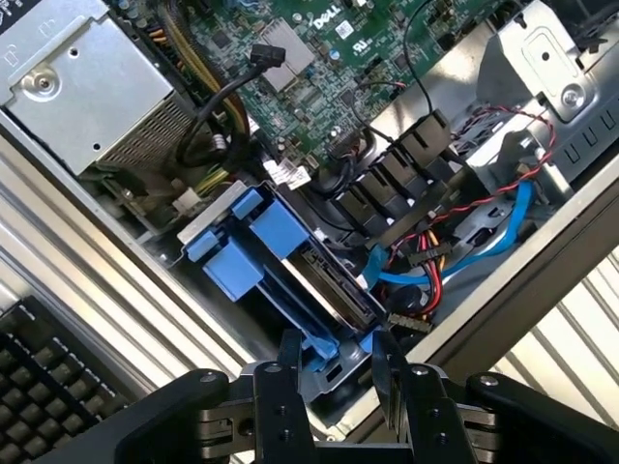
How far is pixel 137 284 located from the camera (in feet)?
1.17

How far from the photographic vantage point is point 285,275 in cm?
25.1

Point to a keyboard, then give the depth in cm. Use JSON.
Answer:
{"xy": [47, 377], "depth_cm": 31.8}

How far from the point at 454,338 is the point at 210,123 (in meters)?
0.26

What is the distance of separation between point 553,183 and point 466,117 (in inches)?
5.91

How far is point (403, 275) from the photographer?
0.884 ft

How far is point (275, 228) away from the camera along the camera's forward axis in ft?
0.67

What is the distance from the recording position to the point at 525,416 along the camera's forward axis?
8.9cm

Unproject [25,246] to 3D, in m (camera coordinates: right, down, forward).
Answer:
(-0.254, 0.009, 0.337)

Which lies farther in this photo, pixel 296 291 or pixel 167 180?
pixel 167 180

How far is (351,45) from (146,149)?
21.1 cm

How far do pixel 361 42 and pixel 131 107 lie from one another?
0.23 m

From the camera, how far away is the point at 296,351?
127 mm

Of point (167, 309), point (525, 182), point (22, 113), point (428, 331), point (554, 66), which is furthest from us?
point (167, 309)

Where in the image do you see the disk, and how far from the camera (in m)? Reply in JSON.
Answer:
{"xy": [334, 290], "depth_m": 0.221}

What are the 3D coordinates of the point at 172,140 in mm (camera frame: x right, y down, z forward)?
(-90, -63, 250)

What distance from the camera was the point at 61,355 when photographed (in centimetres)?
32.2

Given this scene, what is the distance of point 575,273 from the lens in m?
0.22
